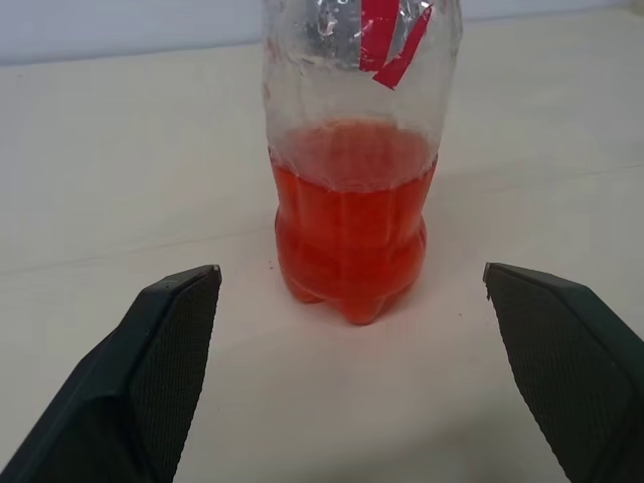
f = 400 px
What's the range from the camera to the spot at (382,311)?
18.0 cm.

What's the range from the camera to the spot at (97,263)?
21.0 cm.

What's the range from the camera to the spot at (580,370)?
6.7 cm.

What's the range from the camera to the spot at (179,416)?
7.4 cm.

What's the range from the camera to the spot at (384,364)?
16.1 cm.

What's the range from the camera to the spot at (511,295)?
9.0 cm.

